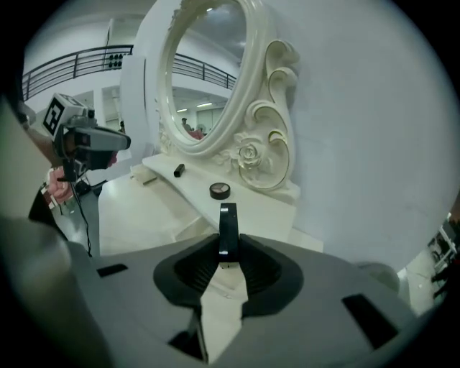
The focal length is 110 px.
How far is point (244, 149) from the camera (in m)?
0.224
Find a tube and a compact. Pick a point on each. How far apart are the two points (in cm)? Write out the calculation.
Tube: at (178, 170), depth: about 33.3 cm
Compact: at (221, 190), depth: about 24.5 cm
Difference across the image: about 15.8 cm
Depth difference = 33.3 - 24.5 = 8.8 cm
Total distance = sqrt(difference across the image^2 + depth difference^2) = sqrt(15.8^2 + 8.8^2) = 18.1 cm
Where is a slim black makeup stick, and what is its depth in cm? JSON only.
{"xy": [228, 229], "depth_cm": 11.1}
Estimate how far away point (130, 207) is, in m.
0.323
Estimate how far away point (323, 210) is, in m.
0.201
